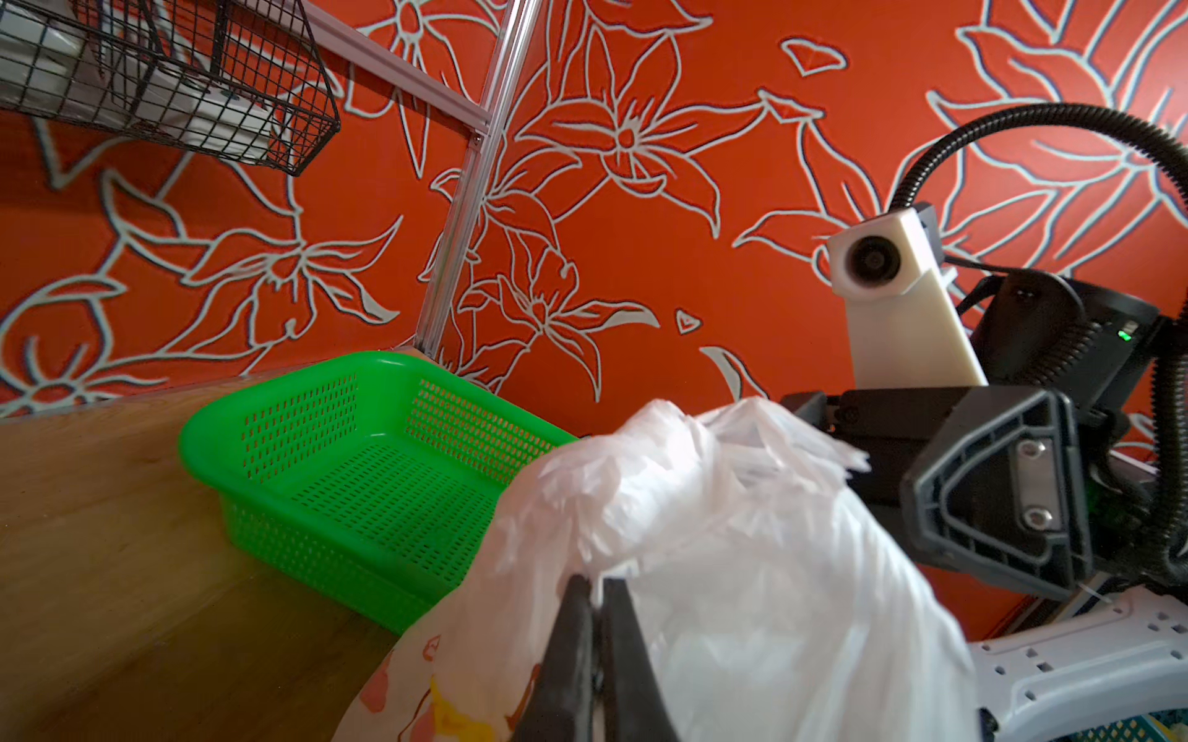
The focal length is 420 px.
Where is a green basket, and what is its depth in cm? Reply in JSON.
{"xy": [361, 459], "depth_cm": 47.0}
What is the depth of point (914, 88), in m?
0.511
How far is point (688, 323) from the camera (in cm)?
65.3
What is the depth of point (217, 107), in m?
0.294
